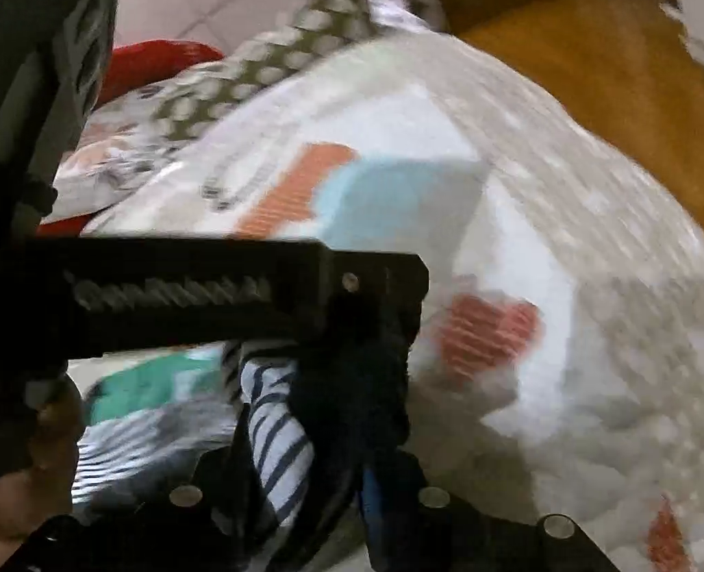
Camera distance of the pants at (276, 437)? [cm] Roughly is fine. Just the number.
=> 10
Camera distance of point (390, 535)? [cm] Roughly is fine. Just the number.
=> 7
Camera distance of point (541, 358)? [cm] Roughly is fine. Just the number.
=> 14
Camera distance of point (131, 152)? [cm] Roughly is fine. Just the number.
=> 67
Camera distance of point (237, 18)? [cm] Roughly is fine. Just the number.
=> 169
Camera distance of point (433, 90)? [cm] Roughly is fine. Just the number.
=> 30
